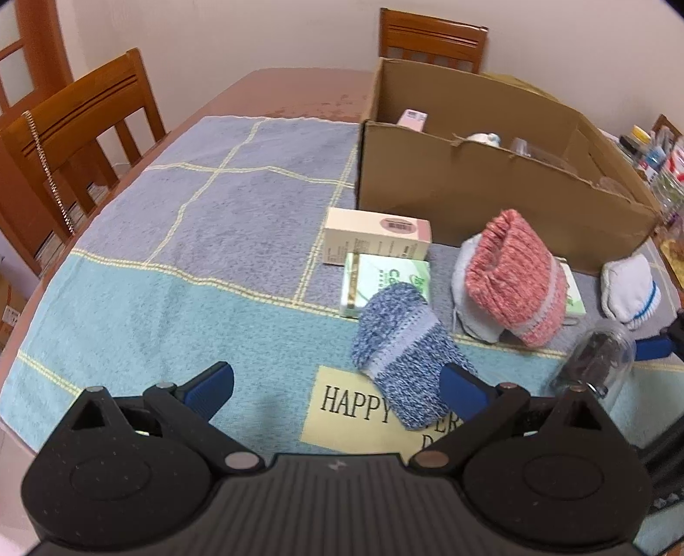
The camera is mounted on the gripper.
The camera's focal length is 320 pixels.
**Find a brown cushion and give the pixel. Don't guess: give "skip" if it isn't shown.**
skip

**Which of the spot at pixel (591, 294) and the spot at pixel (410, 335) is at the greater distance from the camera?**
I think the spot at pixel (591, 294).

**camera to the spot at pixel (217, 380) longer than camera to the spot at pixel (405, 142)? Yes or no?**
no

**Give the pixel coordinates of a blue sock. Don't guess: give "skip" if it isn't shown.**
(405, 357)

